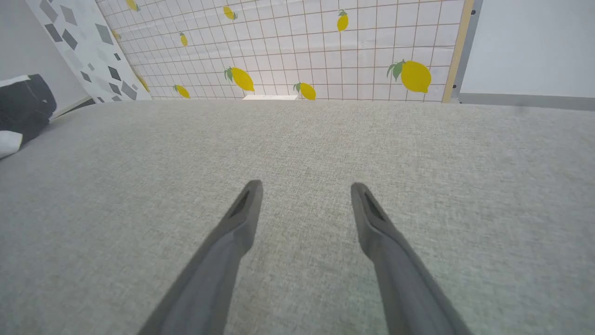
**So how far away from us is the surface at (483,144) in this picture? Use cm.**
17.3

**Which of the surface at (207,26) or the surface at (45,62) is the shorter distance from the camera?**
surface at (207,26)

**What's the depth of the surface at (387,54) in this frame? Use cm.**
63.2

